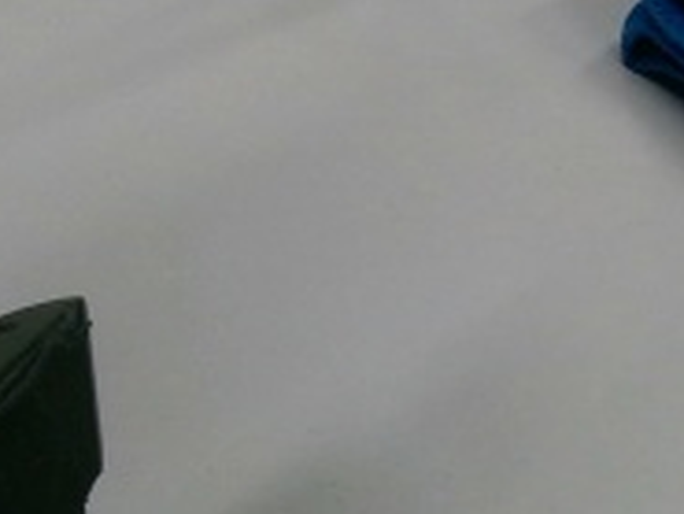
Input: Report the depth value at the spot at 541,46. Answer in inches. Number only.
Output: 8.6
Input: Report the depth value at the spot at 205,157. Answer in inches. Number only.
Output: 7.3
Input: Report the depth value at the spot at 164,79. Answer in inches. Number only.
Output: 7.9
